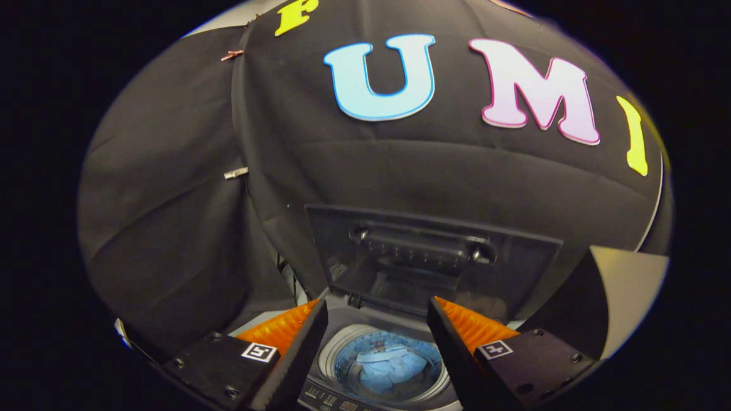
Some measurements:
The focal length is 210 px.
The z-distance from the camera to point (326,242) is 13 in.
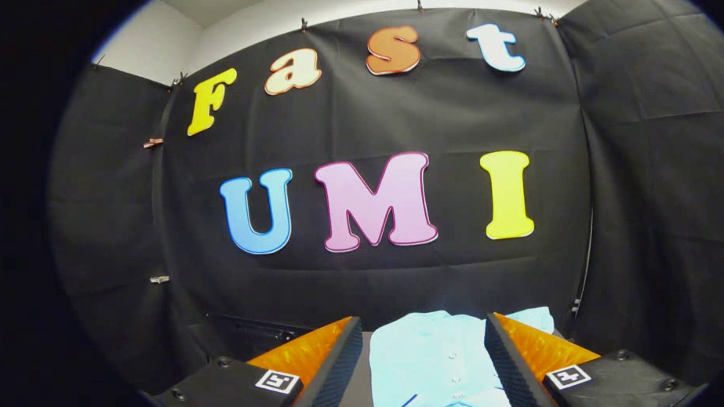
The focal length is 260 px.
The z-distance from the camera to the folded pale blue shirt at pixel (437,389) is 9 in.
